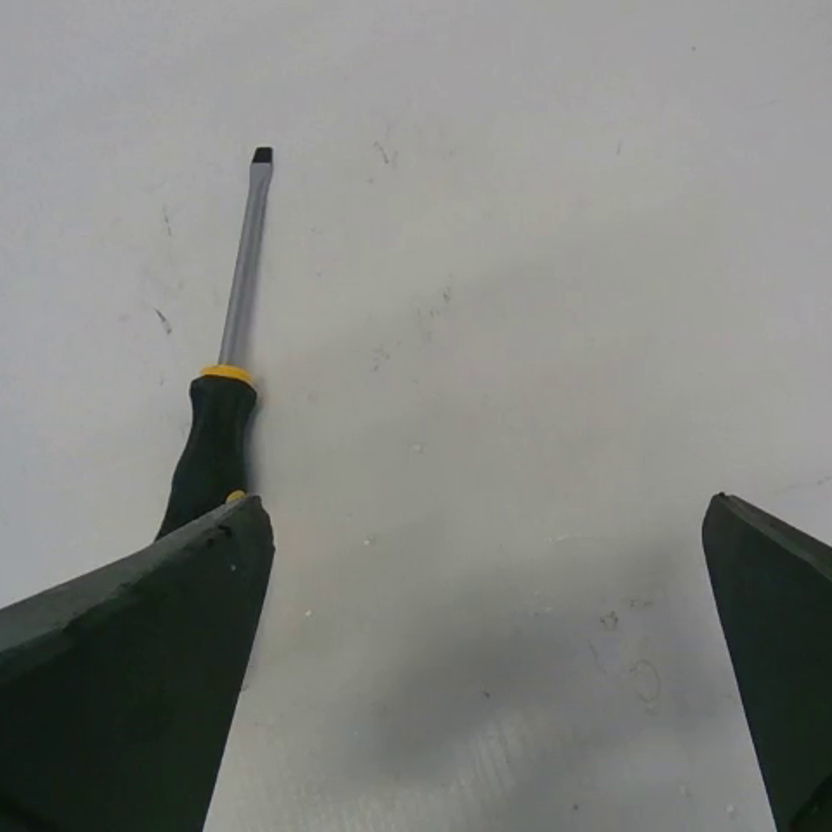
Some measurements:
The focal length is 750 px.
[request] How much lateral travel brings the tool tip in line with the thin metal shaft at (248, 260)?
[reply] 8.9 centimetres to the left
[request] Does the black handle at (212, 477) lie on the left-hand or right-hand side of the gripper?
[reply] left
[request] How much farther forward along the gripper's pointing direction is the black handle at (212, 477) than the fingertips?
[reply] 5.0 centimetres
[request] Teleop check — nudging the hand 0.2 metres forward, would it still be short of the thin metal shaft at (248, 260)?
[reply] no
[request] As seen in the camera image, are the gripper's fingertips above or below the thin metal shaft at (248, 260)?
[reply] below
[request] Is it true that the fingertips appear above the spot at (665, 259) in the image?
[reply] no
